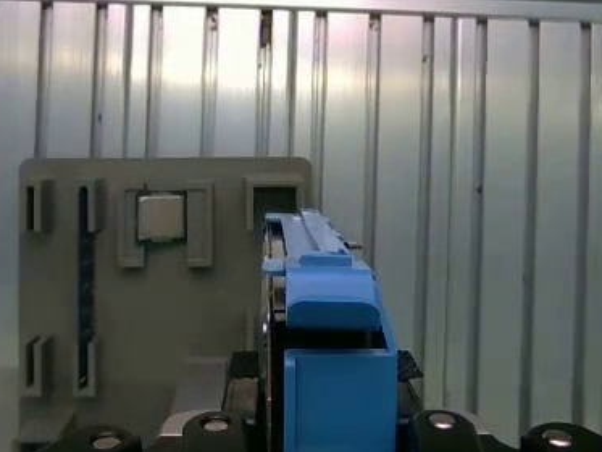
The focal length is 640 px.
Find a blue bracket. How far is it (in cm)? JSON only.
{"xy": [338, 385], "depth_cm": 11.5}
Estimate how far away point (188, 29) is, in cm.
46.9
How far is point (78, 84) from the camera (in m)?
0.465
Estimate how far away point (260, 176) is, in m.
0.441
